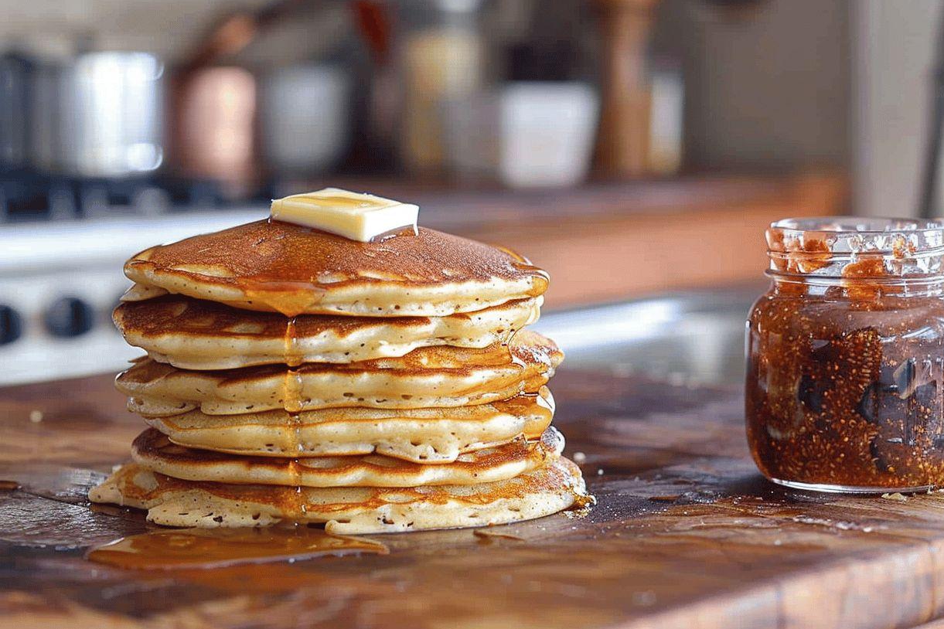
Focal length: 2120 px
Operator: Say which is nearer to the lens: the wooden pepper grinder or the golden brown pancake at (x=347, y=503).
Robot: golden brown pancake
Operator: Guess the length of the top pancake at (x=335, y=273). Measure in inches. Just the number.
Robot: 5.2
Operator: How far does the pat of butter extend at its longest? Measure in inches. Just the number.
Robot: 1.9
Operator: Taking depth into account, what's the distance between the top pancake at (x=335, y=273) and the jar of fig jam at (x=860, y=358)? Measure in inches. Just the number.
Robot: 6.7
